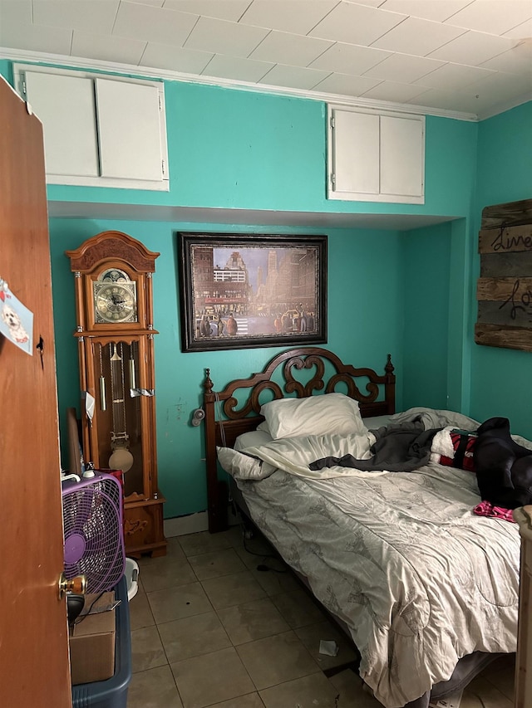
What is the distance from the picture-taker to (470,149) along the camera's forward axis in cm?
321

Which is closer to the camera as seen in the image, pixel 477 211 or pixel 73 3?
pixel 73 3

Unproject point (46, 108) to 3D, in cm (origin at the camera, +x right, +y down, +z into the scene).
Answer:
(-98, -110, 229)

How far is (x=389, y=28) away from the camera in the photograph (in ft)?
6.93

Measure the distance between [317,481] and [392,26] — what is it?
80.3 inches

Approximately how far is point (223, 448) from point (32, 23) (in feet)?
7.34

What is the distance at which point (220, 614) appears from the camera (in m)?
2.52

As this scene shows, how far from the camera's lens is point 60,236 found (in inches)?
114

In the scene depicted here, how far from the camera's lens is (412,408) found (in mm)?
3443

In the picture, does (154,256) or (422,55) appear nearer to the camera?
(422,55)

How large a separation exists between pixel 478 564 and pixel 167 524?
6.67 ft

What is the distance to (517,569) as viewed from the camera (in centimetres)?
191

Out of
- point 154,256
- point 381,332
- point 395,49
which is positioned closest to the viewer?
point 395,49

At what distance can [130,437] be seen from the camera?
9.78ft

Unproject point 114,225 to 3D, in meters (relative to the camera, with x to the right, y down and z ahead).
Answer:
(-0.89, -0.76, 3.01)

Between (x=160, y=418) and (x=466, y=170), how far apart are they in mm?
2469

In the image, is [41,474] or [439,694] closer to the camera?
[41,474]

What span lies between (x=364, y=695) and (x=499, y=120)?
10.1 ft

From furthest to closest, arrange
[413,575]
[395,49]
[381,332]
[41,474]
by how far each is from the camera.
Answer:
1. [381,332]
2. [395,49]
3. [413,575]
4. [41,474]

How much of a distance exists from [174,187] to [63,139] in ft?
1.78

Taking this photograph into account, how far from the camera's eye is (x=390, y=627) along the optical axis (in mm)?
1746

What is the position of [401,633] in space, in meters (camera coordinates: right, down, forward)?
(0.46, 0.95, 1.73)

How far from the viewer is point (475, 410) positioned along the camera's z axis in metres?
3.35
